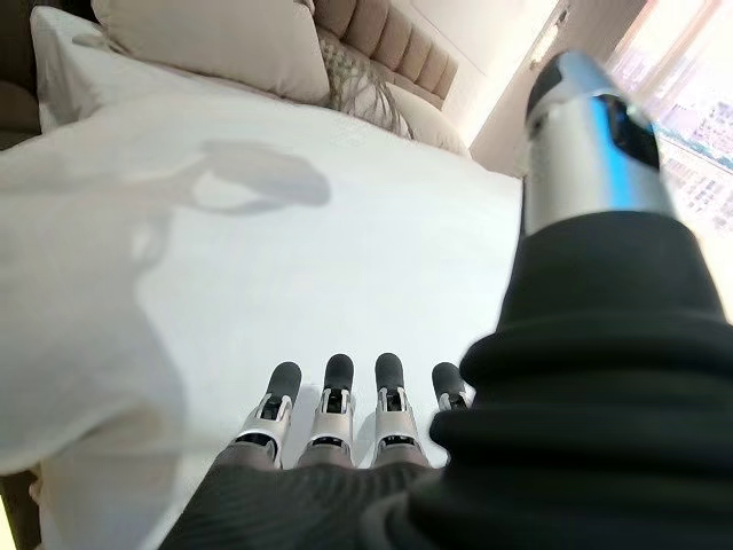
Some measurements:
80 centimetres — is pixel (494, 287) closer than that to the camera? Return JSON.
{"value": true}
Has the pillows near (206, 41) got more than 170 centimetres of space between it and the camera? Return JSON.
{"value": false}
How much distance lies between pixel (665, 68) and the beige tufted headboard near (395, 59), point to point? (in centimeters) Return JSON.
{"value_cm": 153.3}
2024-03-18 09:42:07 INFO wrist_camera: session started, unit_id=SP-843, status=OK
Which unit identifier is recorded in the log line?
The recorded unit identifier is SP-843.
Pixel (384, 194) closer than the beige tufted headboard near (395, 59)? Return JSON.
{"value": true}
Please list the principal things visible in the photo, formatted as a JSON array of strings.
["robotic hand", "white bedding", "pillows", "padded headboard", "window", "shadow"]
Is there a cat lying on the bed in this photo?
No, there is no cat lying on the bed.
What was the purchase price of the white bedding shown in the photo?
The photo does not show what the white bedding cost, so I cannot tell.
